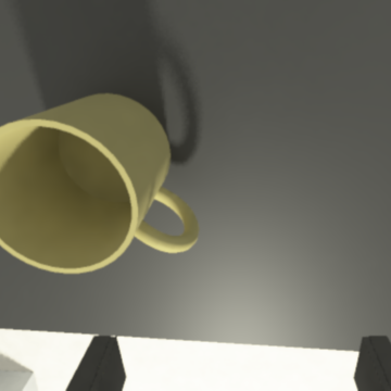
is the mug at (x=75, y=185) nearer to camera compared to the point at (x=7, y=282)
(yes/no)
yes
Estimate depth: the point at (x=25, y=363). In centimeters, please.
The point at (x=25, y=363) sits about 134.5 centimeters away.
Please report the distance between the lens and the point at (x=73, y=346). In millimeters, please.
1283 millimeters or so.
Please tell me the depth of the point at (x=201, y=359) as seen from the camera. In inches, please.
Maybe 49.1 inches.
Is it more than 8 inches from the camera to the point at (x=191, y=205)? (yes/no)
yes
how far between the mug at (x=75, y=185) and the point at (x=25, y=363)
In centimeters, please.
135.9 centimeters
